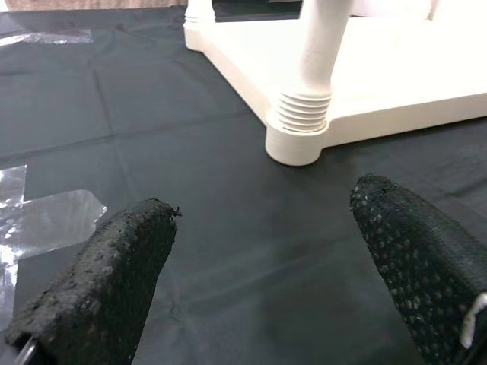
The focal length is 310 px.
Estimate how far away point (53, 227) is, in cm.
21.2
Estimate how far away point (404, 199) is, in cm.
8.2
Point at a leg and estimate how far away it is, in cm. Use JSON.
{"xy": [200, 14], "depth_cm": 45.5}
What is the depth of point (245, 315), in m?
0.174
